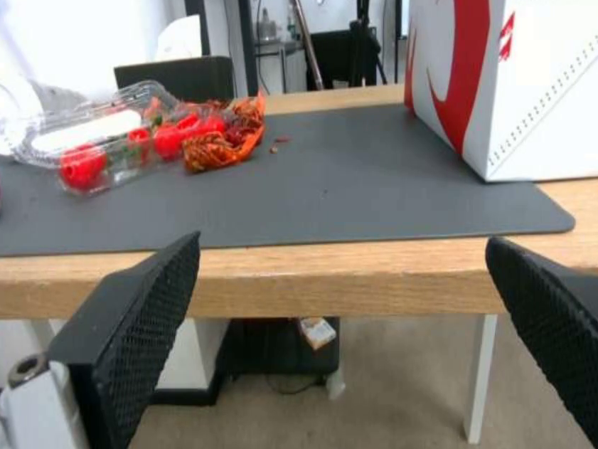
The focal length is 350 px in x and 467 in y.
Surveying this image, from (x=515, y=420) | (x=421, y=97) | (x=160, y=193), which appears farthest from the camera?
(x=515, y=420)

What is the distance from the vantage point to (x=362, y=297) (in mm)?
186

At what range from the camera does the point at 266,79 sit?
6.375 feet

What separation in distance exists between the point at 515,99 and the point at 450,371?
3.741 ft

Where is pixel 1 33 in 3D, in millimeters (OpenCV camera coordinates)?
(-741, -357, 882)

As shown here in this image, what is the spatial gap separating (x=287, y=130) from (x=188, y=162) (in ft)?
0.550

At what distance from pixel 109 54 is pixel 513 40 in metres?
0.868

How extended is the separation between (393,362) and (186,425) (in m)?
0.742

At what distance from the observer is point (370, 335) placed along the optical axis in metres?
1.373

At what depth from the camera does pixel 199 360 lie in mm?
1179

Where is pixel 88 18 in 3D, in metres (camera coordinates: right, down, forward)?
(-0.482, -0.354, 0.801)

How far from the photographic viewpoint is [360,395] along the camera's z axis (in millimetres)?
1157

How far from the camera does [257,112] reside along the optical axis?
0.462 meters

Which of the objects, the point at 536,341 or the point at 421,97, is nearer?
the point at 536,341

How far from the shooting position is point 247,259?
0.685 ft

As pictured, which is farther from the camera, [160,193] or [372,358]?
[372,358]

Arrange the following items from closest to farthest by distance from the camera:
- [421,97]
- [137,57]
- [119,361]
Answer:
[119,361] < [421,97] < [137,57]

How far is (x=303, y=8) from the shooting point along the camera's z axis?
271.9 cm

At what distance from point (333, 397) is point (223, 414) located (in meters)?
0.373

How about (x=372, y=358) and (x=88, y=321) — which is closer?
(x=88, y=321)

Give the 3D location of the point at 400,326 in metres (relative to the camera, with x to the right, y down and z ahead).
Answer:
(0.422, 0.319, 1.400)

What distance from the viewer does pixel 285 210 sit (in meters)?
0.258

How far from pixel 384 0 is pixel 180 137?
248.1cm
